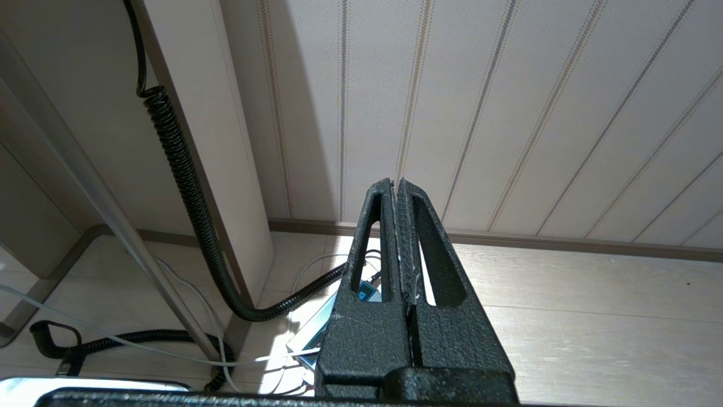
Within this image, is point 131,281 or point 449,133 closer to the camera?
point 449,133

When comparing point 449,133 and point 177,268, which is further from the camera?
point 177,268

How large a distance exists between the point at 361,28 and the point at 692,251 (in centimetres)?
88.8

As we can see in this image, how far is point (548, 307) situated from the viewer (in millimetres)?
750

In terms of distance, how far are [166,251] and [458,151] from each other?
29.32 inches

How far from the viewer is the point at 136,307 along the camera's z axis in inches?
30.71

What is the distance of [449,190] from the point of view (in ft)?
2.543

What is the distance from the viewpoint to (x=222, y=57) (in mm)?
533

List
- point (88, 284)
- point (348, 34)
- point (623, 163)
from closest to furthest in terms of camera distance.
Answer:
point (348, 34)
point (623, 163)
point (88, 284)

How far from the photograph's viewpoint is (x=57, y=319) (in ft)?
2.477

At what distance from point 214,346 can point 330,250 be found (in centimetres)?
32.1

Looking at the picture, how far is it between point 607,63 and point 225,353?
82.9 centimetres

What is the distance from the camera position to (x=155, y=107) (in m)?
0.386

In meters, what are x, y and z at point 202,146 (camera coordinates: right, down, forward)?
(-0.211, -0.076, 0.474)

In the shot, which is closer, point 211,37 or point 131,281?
point 211,37

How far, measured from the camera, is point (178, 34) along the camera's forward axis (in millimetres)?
400

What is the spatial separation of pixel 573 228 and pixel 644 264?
19.2 centimetres

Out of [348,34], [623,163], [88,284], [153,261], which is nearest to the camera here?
[153,261]

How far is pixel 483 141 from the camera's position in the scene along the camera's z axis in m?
0.675

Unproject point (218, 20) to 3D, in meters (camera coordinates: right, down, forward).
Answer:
(-0.209, -0.265, 0.518)

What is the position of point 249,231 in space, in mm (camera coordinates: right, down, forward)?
(-216, 50, 688)

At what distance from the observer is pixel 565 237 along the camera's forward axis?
2.701 ft

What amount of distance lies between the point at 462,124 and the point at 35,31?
707 millimetres
